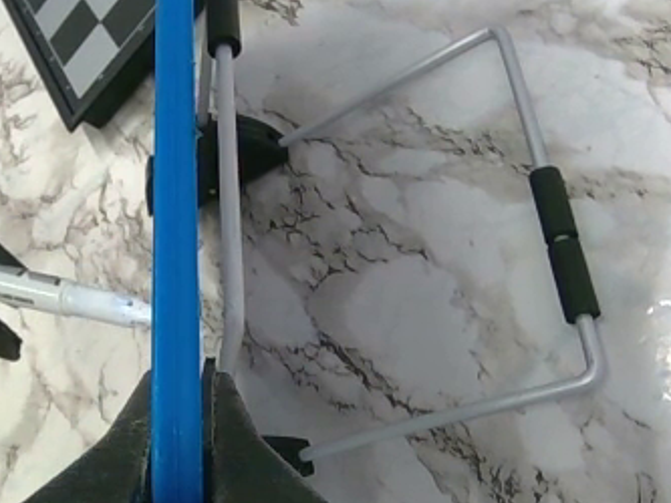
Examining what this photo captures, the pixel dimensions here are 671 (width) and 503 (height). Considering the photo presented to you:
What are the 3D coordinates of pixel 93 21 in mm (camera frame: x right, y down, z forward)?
(-142, -136, 457)

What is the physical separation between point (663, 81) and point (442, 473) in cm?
14.9

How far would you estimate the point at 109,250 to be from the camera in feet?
1.332

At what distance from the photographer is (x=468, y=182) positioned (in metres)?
0.304

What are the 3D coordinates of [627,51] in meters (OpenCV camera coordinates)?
(0.099, -0.068, 0.289)

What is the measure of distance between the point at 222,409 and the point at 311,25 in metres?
0.294

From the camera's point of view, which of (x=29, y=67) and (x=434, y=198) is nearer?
(x=434, y=198)

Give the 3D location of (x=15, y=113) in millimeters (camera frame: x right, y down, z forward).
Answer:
(-216, -94, 514)

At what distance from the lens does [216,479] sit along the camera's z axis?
91 mm

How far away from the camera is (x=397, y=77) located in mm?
335

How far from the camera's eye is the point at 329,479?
0.288 meters

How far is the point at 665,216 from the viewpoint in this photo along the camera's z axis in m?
0.261

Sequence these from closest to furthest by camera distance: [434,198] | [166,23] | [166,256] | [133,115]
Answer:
[166,256], [166,23], [434,198], [133,115]

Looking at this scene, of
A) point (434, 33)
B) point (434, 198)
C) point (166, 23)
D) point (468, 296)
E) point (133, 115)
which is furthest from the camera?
point (133, 115)

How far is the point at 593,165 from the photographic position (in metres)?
0.280

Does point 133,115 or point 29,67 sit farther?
point 29,67

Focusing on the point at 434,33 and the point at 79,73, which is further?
the point at 79,73

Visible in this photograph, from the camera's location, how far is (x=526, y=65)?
0.309 m

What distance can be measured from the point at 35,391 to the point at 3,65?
26.9cm

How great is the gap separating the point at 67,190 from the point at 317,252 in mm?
193

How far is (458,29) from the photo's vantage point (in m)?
0.333

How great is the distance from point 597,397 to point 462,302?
2.21 inches

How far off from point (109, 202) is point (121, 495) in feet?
1.164
